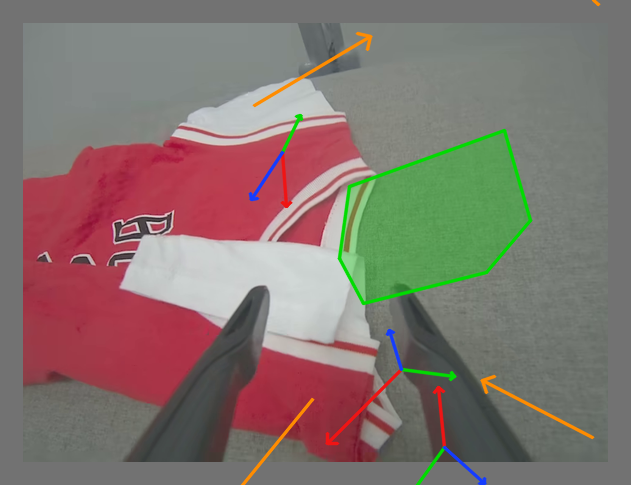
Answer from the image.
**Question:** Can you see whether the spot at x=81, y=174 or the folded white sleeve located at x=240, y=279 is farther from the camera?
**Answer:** spot at x=81, y=174

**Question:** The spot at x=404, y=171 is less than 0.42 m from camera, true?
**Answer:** Yep

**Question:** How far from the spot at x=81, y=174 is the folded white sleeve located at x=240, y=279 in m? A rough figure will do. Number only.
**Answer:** 0.22

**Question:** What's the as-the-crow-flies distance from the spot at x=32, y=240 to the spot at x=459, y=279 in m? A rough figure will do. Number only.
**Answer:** 0.36

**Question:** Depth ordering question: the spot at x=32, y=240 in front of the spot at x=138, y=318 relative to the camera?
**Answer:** Nope

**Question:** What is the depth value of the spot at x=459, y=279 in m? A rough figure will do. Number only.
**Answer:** 0.16

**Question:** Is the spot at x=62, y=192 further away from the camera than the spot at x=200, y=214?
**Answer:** Yep

